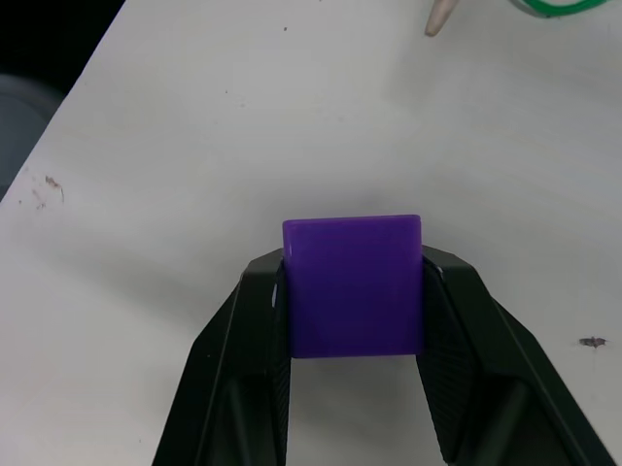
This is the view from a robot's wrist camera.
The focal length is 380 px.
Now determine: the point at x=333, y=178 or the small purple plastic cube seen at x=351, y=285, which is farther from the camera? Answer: The point at x=333, y=178 lies farther out.
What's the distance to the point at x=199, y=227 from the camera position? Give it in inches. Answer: Roughly 4.1 in.
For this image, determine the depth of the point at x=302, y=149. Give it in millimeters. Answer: Its depth is about 108 mm.
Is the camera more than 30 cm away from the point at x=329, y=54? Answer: No.
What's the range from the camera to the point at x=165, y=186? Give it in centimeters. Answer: Roughly 10.6 cm from the viewpoint.
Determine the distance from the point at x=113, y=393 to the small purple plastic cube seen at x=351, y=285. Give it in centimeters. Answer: I'd say 7.1 cm.
